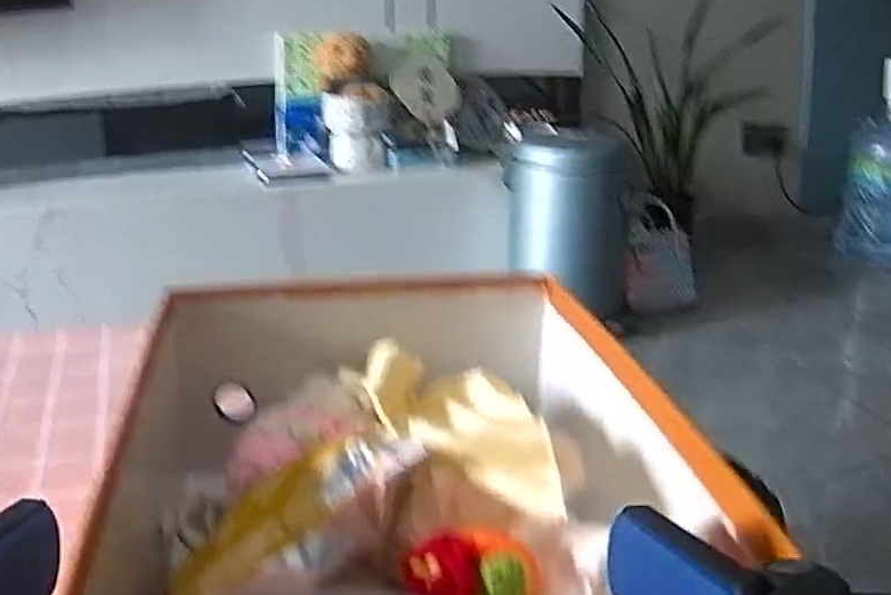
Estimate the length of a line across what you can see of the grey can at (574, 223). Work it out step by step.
Actual size: about 22.6 cm
Endpoints: (509, 224), (624, 223)
Size in the image = sqrt((624 - 509)^2 + (224 - 223)^2) = 115 px
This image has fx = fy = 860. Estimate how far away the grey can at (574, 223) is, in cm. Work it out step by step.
Distance from the camera = focal length * actual size / size in the image = 860 * 22.6 / 115 = 169.0 cm
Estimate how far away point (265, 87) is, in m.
1.852
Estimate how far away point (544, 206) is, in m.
1.592
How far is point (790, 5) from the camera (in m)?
2.016
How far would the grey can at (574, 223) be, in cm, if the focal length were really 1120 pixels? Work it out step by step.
Distance from the camera = focal length * actual size / size in the image = 1120 * 22.6 / 115 = 220.1 cm
